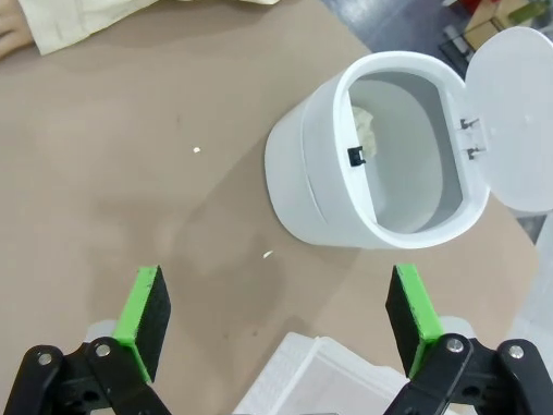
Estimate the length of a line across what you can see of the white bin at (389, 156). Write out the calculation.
Actual size ≈ 13.3 cm
Edge pixels: (407, 53), (441, 242)
Size in the image = √((441 - 407)² + (242 - 53)²) = 192 px
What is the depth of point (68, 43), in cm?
28.3
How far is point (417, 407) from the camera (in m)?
0.074
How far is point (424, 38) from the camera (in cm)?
165.9
